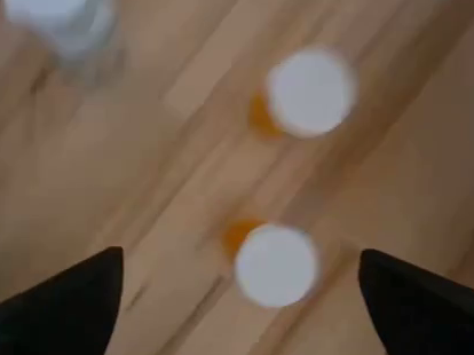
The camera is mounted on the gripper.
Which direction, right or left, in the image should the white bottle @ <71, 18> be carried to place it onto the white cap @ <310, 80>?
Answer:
right
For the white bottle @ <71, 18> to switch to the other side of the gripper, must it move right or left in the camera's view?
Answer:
right
